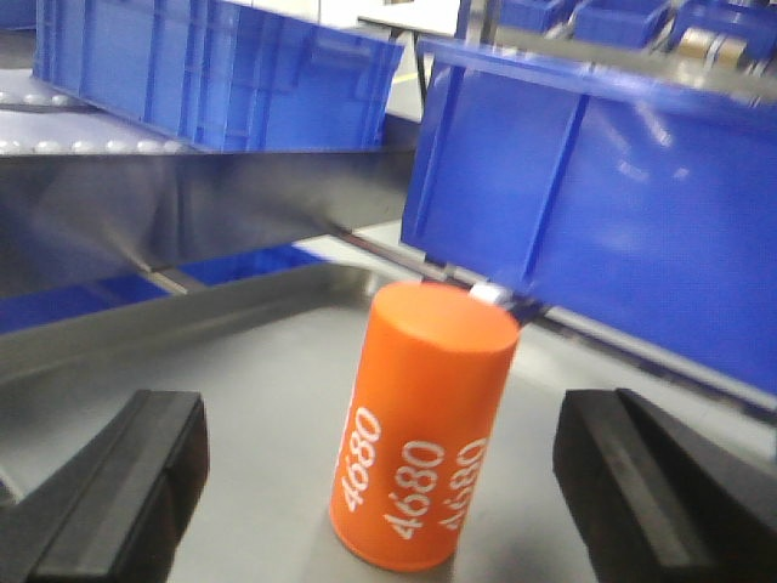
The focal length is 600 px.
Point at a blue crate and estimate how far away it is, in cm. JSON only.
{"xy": [222, 75], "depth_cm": 62.9}
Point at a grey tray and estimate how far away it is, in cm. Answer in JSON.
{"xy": [268, 346], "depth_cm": 32.4}
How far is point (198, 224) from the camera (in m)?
0.48
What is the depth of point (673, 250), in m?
0.42
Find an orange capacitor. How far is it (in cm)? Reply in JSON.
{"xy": [438, 349], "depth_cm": 16.8}
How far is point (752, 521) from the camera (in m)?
0.07
